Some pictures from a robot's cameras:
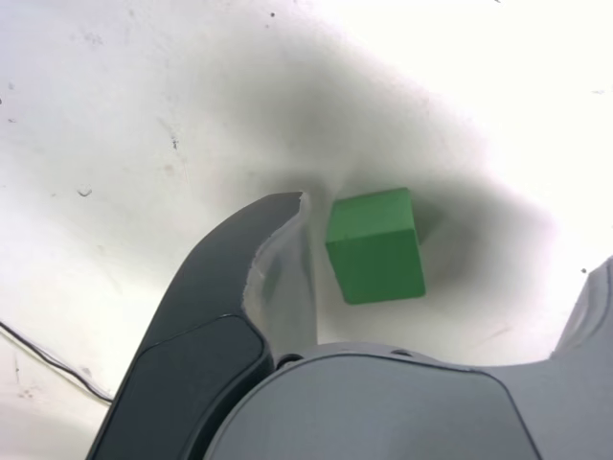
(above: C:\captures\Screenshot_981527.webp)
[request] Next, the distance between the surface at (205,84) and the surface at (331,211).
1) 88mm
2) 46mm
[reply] 1
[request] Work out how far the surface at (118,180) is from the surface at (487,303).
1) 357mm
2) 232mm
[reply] 2
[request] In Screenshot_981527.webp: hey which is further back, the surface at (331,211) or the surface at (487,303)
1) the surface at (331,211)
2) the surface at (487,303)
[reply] 2
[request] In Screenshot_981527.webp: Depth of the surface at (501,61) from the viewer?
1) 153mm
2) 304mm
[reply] 1
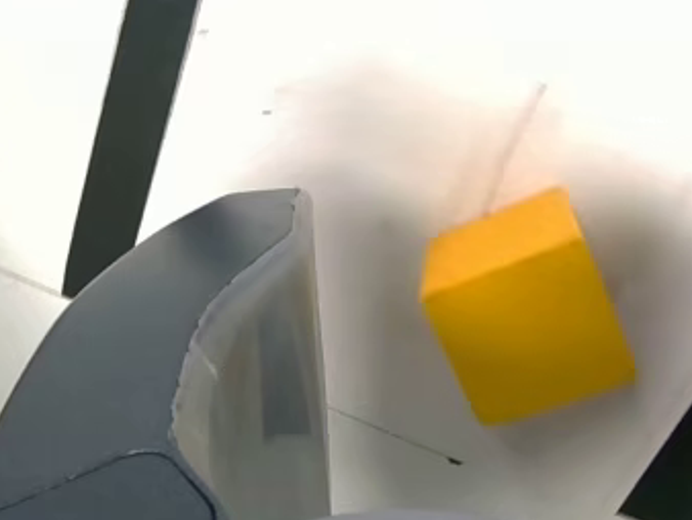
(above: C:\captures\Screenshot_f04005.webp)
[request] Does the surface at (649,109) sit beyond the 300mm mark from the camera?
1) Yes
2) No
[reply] 2
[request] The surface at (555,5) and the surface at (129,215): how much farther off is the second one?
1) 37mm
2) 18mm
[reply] 1
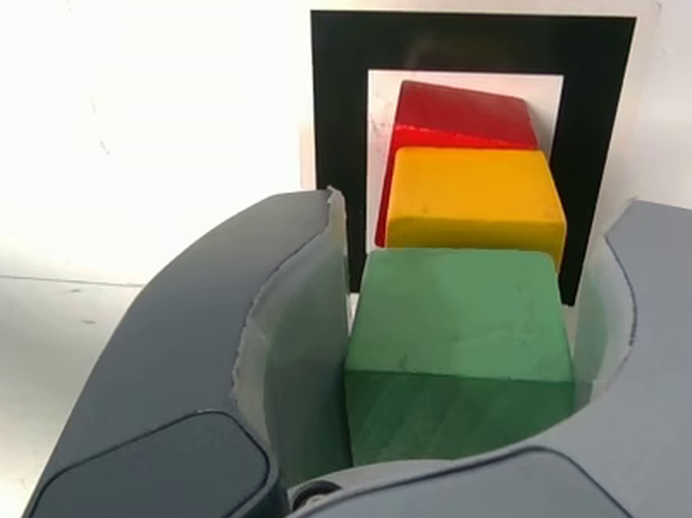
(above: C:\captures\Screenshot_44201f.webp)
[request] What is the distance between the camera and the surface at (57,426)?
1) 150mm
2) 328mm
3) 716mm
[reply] 2
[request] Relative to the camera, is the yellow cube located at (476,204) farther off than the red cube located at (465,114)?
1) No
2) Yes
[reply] 1
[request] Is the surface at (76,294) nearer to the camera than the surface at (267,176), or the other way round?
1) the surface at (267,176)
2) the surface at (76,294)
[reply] 1
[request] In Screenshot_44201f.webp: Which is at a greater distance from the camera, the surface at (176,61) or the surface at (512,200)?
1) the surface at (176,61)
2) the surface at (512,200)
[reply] 1
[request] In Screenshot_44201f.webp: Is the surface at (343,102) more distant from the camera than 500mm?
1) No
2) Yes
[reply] 1
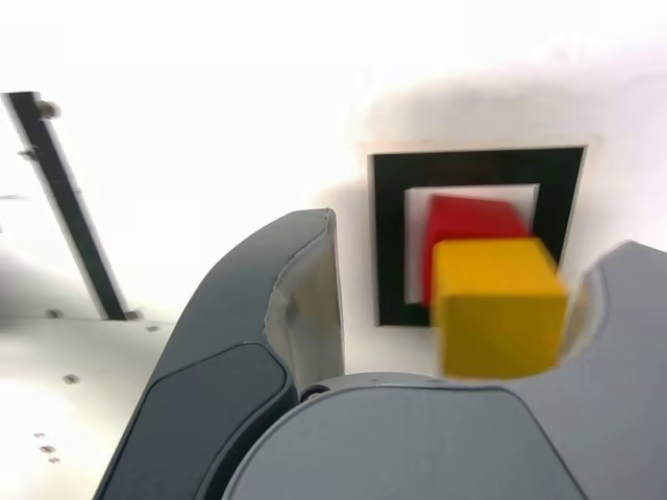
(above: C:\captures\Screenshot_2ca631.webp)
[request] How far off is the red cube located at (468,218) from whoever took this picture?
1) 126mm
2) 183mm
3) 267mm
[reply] 2
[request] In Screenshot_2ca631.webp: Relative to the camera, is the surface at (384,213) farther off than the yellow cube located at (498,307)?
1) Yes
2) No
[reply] 1
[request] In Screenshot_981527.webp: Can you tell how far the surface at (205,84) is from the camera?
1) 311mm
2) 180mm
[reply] 2
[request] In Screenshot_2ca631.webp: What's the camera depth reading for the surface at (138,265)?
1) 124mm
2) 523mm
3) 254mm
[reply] 3
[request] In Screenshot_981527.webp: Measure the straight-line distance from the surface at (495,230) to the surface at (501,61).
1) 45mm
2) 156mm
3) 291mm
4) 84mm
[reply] 4
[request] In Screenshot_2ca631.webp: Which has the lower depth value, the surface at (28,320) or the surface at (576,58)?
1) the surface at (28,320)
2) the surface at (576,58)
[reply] 2
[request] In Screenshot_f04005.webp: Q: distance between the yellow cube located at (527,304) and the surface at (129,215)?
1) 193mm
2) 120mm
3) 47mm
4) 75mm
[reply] 2
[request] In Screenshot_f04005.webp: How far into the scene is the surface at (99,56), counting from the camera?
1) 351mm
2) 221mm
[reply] 2
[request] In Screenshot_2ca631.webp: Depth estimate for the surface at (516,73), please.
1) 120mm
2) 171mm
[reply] 2
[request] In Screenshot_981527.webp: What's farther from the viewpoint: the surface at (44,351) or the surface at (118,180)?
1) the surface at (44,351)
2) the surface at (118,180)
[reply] 1
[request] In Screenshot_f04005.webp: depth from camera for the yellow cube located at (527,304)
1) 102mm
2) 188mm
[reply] 2
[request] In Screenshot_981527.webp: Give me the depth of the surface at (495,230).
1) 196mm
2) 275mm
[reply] 1
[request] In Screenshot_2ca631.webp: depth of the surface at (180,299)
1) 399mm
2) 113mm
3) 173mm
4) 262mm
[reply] 4
